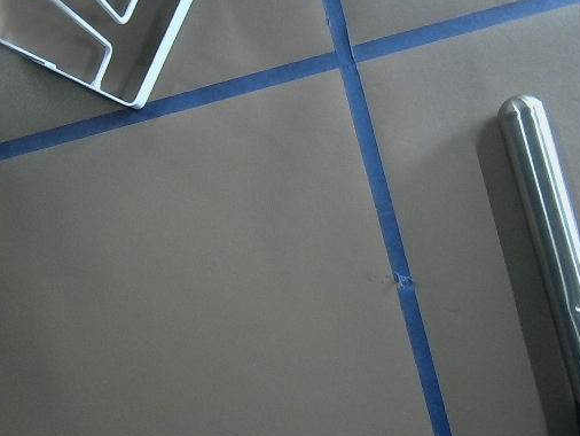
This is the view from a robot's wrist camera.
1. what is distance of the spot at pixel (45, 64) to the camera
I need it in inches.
I'd say 11.8 in.
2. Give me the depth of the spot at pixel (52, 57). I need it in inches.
It's 12.1 in away.
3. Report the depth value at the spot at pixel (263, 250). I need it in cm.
About 31.1 cm from the camera.
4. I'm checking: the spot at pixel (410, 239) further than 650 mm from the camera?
nope
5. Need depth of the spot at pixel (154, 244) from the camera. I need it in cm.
Close to 31.2 cm.
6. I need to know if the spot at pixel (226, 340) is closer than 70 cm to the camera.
yep
